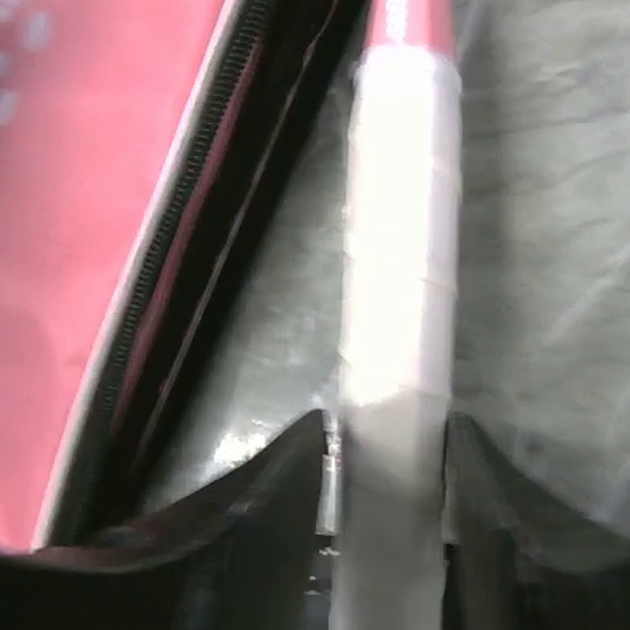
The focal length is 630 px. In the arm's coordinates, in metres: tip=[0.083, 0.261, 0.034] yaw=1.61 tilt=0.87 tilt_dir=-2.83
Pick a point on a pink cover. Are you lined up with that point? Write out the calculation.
Pink cover: at (24, 177)
Going straight down, the gripper lands at: (388, 427)
Error right in the image ≈ -0.110 m
Error up in the image ≈ 0.065 m
Image right, in the arm's axes = (cos(yaw), sin(yaw)) = (cos(1.61), sin(1.61)) = (-0.039, 0.999)
Image up, in the arm's axes = (-sin(yaw), cos(yaw)) = (-0.999, -0.039)
Move = error right · image right + error up · image up = -0.110 · (-0.039, 0.999) + 0.065 · (-0.999, -0.039) = (-0.061, -0.112) m
New position = tip + move = (0.083, 0.261) + (-0.061, -0.112) = (0.022, 0.149) m
Distance to move = √((-0.061)² + (-0.112)²) = 0.128 m
Lined up (within 0.02 m)? 0.128 ≥ 0.02, so no
